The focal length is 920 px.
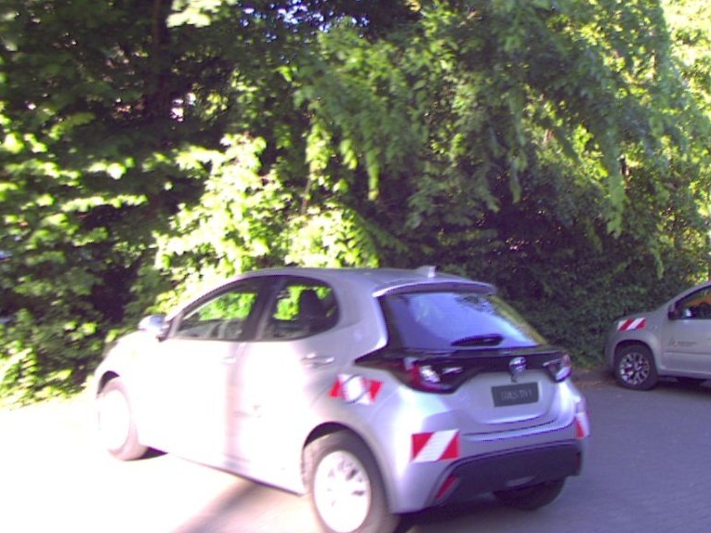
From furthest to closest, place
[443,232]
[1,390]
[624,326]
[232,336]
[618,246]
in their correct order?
1. [618,246]
2. [624,326]
3. [443,232]
4. [1,390]
5. [232,336]

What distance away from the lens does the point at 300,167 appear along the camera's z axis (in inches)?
413

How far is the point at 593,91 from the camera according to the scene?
807 centimetres

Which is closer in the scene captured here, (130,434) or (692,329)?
(130,434)

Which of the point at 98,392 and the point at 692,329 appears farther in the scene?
the point at 692,329

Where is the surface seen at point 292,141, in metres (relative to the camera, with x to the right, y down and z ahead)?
(-0.71, -1.33, 10.19)

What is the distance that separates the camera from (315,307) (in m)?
5.83

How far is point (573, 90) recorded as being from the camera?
835 cm

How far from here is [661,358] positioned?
1236cm

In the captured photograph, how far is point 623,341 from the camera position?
12885 millimetres

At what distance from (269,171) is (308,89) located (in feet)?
10.7

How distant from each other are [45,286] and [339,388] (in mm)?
4598

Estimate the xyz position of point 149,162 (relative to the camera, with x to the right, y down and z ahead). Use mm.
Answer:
(-2035, -985, 8988)

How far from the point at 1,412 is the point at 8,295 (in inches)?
84.9

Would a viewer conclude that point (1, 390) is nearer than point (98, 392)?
No

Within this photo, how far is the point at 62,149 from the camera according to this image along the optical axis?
8.77 metres

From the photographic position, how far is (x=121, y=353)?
270 inches

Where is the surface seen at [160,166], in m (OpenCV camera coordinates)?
(-2.03, -1.00, 9.49)

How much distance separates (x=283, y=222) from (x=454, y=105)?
7.73ft

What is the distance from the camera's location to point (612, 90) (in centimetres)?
919

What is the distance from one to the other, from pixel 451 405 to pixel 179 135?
6.54 meters

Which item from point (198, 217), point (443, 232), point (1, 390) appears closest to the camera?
point (1, 390)

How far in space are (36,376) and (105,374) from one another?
208cm
